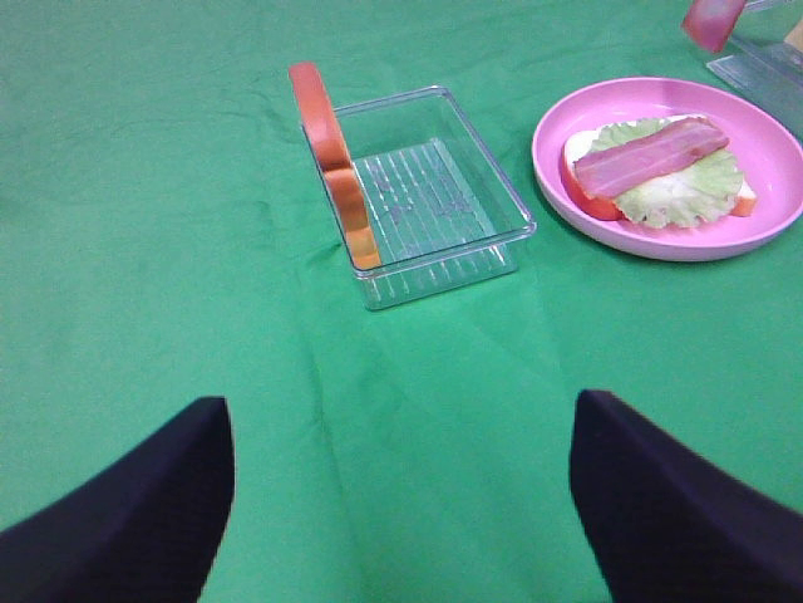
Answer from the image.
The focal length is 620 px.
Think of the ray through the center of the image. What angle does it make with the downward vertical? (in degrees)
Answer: about 38°
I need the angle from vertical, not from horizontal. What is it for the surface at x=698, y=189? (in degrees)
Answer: about 75°
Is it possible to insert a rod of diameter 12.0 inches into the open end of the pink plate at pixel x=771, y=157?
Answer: no
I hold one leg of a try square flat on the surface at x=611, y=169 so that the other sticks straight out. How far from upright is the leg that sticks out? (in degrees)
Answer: about 16°
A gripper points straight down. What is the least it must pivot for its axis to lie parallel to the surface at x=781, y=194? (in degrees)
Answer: about 51°
